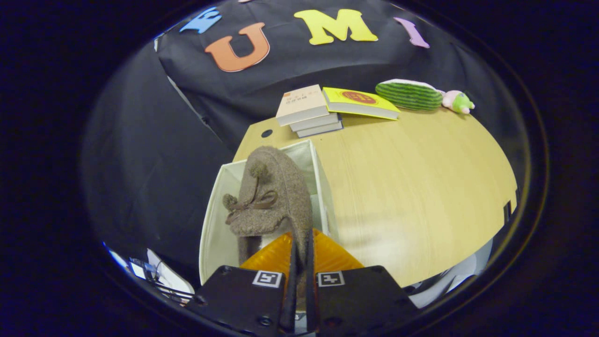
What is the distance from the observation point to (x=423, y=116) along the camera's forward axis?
42.3cm

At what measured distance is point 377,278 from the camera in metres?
0.058

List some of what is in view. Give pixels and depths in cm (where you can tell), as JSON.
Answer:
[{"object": "wooden table", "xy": [421, 178], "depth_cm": 30.8}, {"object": "open storage box", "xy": [210, 229], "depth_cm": 20.6}, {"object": "brown felt shoe", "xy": [271, 201]}]

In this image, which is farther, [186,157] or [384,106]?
[186,157]

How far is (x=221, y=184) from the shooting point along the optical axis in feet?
0.874

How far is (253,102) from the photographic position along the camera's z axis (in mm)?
713

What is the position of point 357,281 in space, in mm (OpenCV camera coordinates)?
(28, 66, 59)

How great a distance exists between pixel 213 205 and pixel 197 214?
0.677 m

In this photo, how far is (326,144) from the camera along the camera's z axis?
0.485 metres

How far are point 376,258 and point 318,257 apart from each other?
23.4cm

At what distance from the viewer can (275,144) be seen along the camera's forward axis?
1.869 feet

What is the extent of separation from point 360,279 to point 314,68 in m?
0.826

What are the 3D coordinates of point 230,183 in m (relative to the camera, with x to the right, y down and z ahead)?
(-0.155, 0.022, 0.291)

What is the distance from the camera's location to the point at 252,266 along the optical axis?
0.083 metres

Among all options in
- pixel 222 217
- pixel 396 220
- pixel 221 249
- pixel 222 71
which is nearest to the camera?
pixel 221 249

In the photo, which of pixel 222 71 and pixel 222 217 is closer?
pixel 222 217

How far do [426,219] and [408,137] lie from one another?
294mm

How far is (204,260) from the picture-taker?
16.0cm
